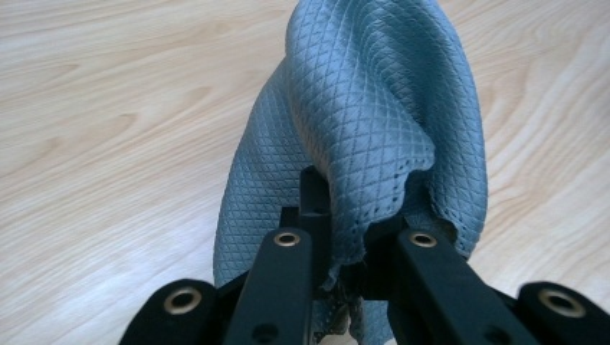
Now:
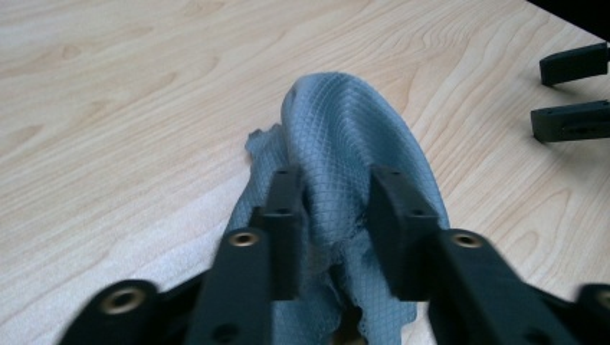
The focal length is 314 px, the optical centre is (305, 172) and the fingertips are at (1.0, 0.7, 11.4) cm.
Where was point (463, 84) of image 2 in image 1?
[580, 78]
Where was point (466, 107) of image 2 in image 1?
[585, 100]
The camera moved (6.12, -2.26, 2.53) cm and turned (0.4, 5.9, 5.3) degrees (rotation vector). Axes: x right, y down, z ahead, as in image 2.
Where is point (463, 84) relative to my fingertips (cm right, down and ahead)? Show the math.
Match in image 1: (580, 78)
Lens distortion: small
With the camera's turn undone = (580, 78) rotated by (-0.4, -5.9, -5.3) degrees = (518, 66)
Shift in x = 518 - 463 = 55 px
Pixels from centre = 518 - 305 = 213 px
Depth = (focal length · move right - pixels from centre · move ahead) / shift = (314 · 6.12 - 213 · 2.53) / 55 = (1921.68 - 538.89) / 55 = 1382.79 / 55 = 25.1 cm
Right of the camera ≈ 12.8 cm
Down from the camera ≈ -7.2 cm
From the fingertips = (right, down, depth) - fingertips = (12.8, -7.2, 25.1) - (1.0, 0.7, 11.4) = (11.8, -7.9, 13.7) cm
Between the fingers? no
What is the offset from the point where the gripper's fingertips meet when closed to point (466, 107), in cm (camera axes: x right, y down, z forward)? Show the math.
Match in image 1: (585, 100)
Lens distortion: small
With the camera's turn undone = (585, 100) rotated by (-0.4, -5.9, -5.3) degrees = (524, 86)
Shift in x = 524 - 466 = 58 px
Pixels from centre = 524 - 305 = 219 px
Depth = (focal length · move right - pixels from centre · move ahead) / shift = (314 · 6.12 - 219 · 2.53) / 58 = (1921.68 - 554.07) / 58 = 1367.61 / 58 = 23.6 cm
Right of the camera ≈ 12.3 cm
Down from the camera ≈ -5.0 cm
From the fingertips = (right, down, depth) - fingertips = (12.3, -5.0, 23.6) - (1.0, 0.7, 11.4) = (11.3, -5.7, 12.2) cm
Between the fingers? no
